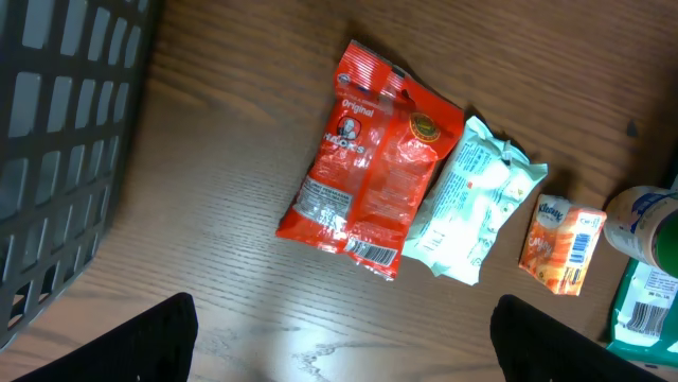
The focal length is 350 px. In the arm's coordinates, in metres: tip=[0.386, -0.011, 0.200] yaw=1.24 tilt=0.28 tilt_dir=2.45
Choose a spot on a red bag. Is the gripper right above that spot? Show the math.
Red bag: at (370, 174)
Spot straight below the gripper: (316, 190)
Offset right in the image ≈ 0.041 m
Offset up in the image ≈ 0.013 m
Image right, in the arm's axes = (cos(yaw), sin(yaw)) = (cos(1.24), sin(1.24)) = (0.325, 0.946)
Image up, in the arm's axes = (-sin(yaw), cos(yaw)) = (-0.946, 0.325)
Move = offset right × image right + offset up × image up = 0.041 × (0.325, 0.946) + 0.013 × (-0.946, 0.325) = (0.001, 0.043) m
Target = tip + move = (0.386, -0.011) + (0.001, 0.043) = (0.387, 0.032) m
Distance to move = √(0.001² + 0.043²) = 0.043 m
Lined up (within 0.02 m)? 0.043 ≥ 0.02, so no
